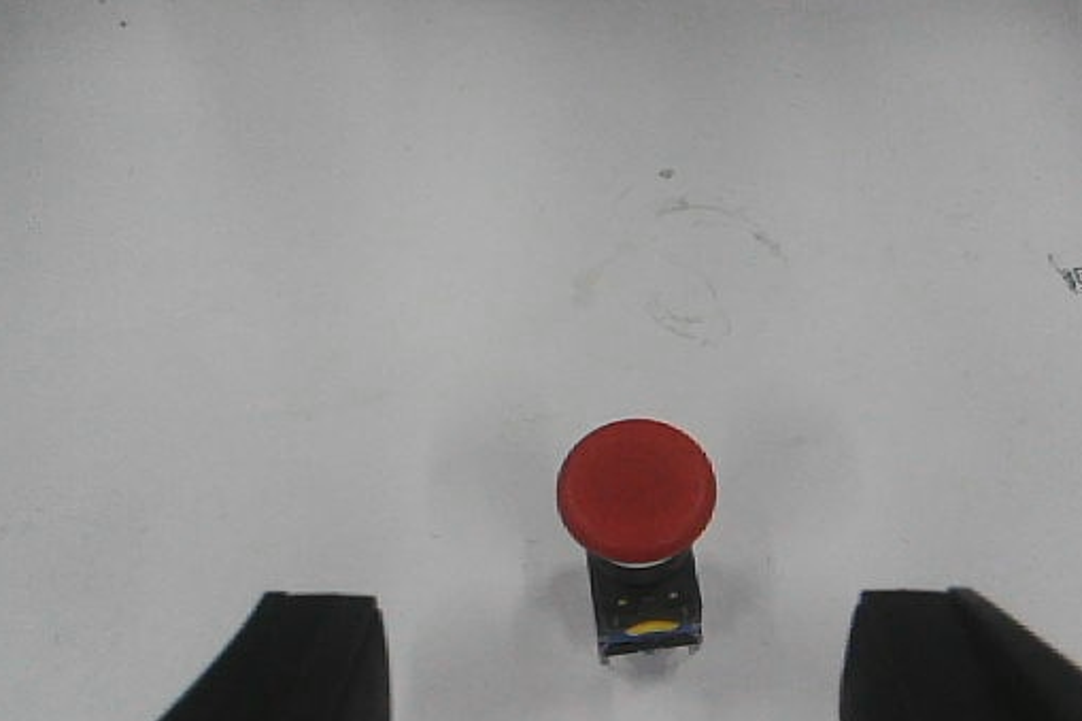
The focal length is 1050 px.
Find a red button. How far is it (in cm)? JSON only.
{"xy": [636, 483], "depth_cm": 25.0}
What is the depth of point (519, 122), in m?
0.43
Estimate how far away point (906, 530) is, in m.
0.33
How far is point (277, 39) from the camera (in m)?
0.46
